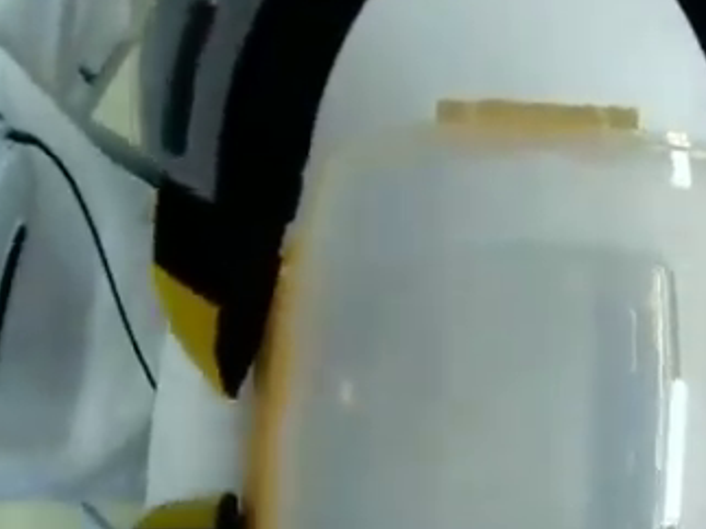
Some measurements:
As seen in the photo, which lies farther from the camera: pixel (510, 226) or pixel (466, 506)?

pixel (510, 226)

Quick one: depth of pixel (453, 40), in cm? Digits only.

25.6

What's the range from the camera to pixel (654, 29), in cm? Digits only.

21.3

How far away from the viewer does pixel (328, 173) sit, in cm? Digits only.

24.4

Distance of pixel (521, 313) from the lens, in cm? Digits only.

17.9

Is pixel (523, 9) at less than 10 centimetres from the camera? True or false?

false

